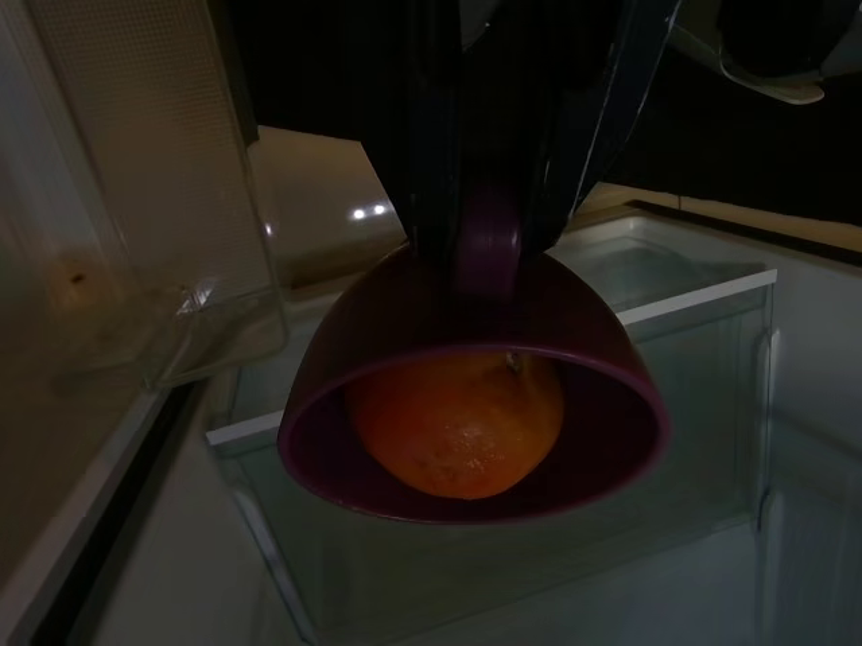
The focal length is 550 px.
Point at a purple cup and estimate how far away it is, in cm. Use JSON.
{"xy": [315, 450], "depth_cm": 11.4}
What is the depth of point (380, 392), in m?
0.107
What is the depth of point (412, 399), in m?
0.104
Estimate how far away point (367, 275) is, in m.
0.109
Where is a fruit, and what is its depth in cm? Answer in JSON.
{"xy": [459, 424], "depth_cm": 10.4}
